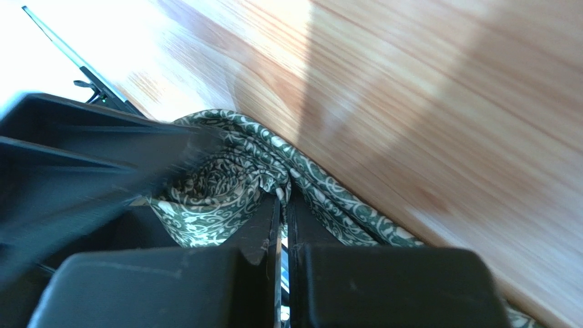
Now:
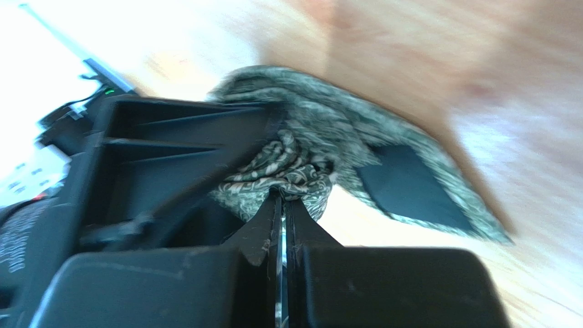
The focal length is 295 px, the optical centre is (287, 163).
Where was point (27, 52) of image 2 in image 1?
[23, 50]
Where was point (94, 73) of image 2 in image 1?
[89, 81]
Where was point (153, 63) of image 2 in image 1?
[142, 86]
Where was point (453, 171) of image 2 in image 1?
hidden
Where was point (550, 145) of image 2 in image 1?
[488, 253]
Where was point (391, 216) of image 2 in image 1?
hidden
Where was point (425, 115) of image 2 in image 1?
[382, 199]
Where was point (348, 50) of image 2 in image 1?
[312, 131]
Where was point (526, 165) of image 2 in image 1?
hidden
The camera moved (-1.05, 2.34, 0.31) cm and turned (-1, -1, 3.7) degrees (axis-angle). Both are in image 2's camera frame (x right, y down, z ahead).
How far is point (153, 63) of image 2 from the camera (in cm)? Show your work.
Same point in image 1: (142, 86)
Lens distortion: small
With the camera's turn undone = (142, 86) rotated by (1, 1, -3.7) degrees = (143, 90)
Disparity in y = 90 - 63 = 27 px
Pixels from centre = 90 - 163 = -73 px
Depth = (focal length * move down - pixels from centre * move ahead) / disparity = (295 * 2.34 - (-73) * 0.31) / 27 = (690.3 - (-22.63)) / 27 = 712.93 / 27 = 26.4 cm
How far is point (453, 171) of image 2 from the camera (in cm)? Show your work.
Same point in image 1: hidden, so can't triangulate
Estimated depth ≈ 10.0 cm
